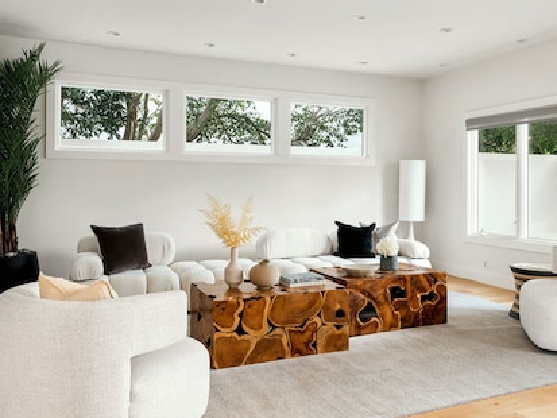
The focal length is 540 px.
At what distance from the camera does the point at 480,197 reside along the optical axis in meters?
6.72

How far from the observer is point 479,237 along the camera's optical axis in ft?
21.7

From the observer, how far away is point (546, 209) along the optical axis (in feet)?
18.9

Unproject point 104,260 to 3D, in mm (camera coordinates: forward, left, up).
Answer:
(4940, 1551, -465)

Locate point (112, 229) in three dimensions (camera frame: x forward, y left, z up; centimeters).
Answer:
(513, 154, -19)

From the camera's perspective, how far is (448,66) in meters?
6.68

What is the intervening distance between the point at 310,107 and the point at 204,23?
7.33 feet

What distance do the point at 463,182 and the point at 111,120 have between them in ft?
14.1

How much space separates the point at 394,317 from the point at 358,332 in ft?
1.19

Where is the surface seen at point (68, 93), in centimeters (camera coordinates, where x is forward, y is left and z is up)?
(595, 225, 124)

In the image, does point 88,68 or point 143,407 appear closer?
point 143,407

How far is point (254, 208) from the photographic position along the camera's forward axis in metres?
6.55

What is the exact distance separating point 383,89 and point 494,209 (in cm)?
216

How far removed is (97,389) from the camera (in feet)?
7.27

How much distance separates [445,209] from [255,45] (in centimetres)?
333

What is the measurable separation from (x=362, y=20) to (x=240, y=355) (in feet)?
10.3

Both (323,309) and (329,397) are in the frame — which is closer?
(329,397)

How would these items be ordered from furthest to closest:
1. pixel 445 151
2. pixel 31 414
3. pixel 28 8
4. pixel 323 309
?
pixel 445 151
pixel 28 8
pixel 323 309
pixel 31 414

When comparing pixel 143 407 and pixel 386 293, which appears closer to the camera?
pixel 143 407

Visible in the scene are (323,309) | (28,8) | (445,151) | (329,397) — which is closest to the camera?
(329,397)

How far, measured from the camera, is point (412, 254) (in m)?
5.70

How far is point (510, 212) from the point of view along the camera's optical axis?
6.27 metres

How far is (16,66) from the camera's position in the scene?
509 cm
